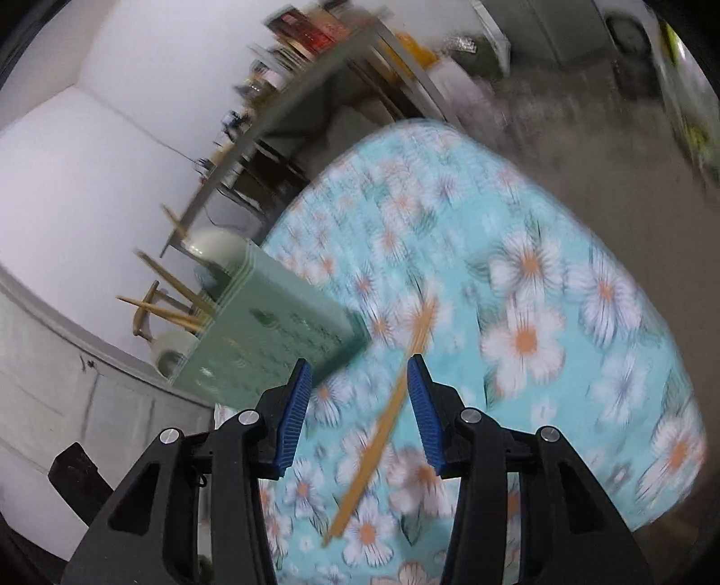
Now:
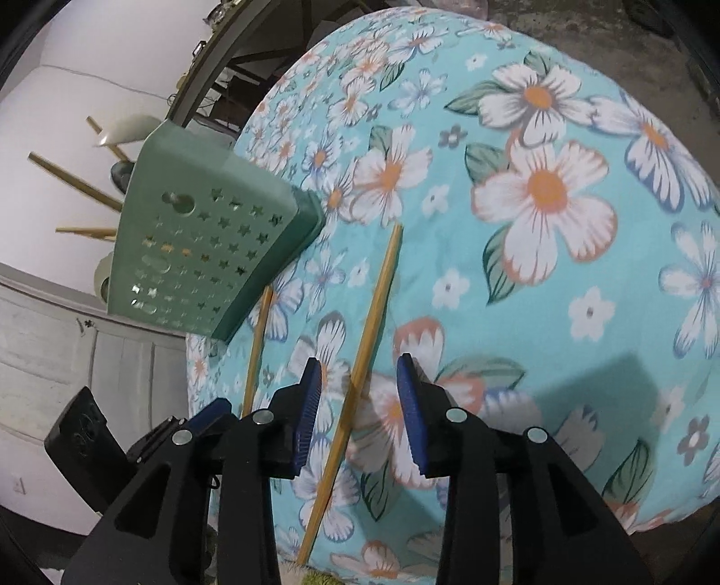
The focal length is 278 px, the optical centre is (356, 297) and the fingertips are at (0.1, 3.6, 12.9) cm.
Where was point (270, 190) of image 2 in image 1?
[333, 317]
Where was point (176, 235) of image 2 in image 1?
[255, 341]
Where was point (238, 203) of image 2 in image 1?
[310, 325]
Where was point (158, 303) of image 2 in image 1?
[224, 387]
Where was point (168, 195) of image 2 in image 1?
[256, 312]
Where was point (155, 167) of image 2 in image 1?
[251, 292]
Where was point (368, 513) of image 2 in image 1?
[405, 541]
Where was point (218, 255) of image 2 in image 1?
[285, 359]
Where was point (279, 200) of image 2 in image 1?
[339, 325]
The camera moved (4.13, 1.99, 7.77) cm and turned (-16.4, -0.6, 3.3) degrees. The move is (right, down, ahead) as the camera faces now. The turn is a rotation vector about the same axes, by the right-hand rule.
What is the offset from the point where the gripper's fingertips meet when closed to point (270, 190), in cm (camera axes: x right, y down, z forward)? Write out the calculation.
Match in image 1: (333, 317)
Lens distortion: too large to triangulate
Depth ≈ 17.8 cm
Right of the camera ≈ -6.0 cm
Down from the camera ≈ -7.5 cm
From the fingertips = (right, down, depth) - fingertips = (-6.0, -7.5, 17.8) - (0.1, 3.6, 12.9) = (-6.1, -11.1, 4.9) cm
If I closed now, would that point be between the fingertips? no
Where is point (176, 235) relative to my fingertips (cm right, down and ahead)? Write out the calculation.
Match in image 1: (255, 341)
Lens distortion: too large to triangulate
Depth ≈ 16.4 cm
Right of the camera ≈ -12.8 cm
Down from the camera ≈ -4.4 cm
From the fingertips = (right, down, depth) - fingertips = (-12.8, -4.4, 16.4) - (0.1, 3.6, 12.9) = (-12.9, -8.0, 3.5) cm
If I closed now, would that point be between the fingertips? no
